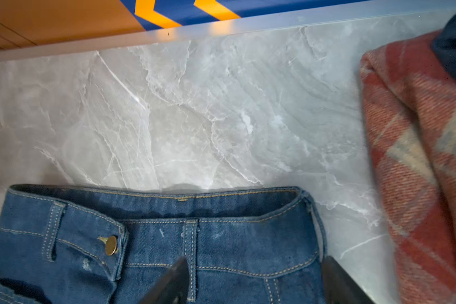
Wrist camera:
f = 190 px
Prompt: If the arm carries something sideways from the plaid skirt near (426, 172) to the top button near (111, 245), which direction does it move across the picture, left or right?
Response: left

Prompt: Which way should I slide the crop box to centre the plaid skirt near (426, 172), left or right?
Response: right

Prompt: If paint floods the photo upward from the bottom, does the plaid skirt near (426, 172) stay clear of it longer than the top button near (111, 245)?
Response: yes

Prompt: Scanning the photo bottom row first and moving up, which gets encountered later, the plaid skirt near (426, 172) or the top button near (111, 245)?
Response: the plaid skirt

